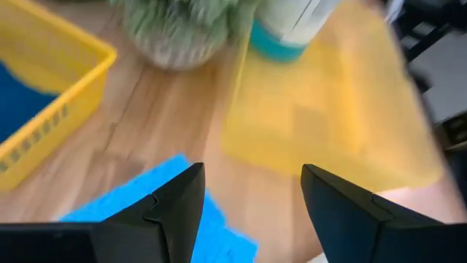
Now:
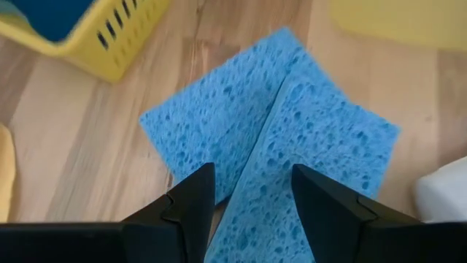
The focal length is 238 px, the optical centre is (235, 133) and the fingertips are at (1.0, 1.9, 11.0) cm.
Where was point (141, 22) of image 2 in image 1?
[55, 136]
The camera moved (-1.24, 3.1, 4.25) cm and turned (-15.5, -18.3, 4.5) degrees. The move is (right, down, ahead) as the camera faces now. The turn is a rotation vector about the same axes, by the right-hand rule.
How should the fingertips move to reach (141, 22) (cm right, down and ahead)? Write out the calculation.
In image 1: (55, 136)
Lens distortion: small
Corrected for the turn = (55, 136) rotated by (15.5, 18.3, -4.5) degrees = (150, 84)
Disparity in y = 84 - 22 = 62 px
Pixels from centre = 84 - 133 = -49 px
Depth = (focal length * move down - pixels from centre * move ahead) / disparity = (238 * 3.1 - (-49) * 4.25) / 62 = (737.8 - (-208.25)) / 62 = 946.05 / 62 = 15.3 cm
Right of the camera ~ -6.1 cm
Down from the camera ~ -7.3 cm
From the fingertips = (right, down, depth) - fingertips = (-6.1, -7.3, 15.3) - (1.0, 1.9, 11.0) = (-7.1, -9.2, 4.3) cm
Would closing now pinch that exact spot? no
